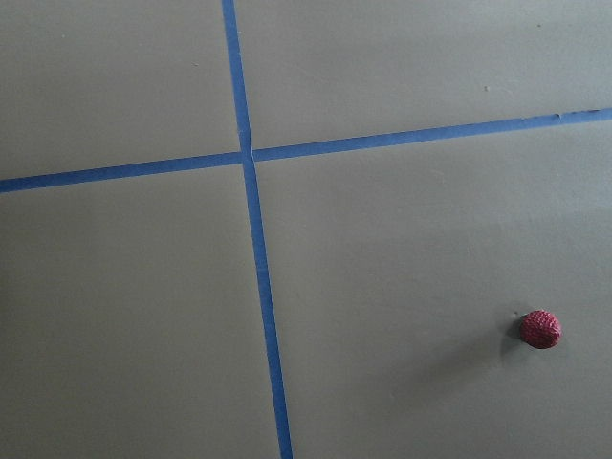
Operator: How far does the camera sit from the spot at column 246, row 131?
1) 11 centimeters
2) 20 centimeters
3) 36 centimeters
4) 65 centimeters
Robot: 3
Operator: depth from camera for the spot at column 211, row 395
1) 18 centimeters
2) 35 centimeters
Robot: 2
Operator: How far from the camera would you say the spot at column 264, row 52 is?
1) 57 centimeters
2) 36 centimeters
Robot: 2
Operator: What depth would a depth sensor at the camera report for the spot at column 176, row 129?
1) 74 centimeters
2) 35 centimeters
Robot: 2
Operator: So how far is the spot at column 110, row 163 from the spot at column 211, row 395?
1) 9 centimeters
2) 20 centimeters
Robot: 2
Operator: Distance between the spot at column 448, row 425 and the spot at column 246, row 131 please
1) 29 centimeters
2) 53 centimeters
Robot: 1
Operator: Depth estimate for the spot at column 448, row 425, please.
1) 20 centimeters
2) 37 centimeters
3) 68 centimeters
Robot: 2
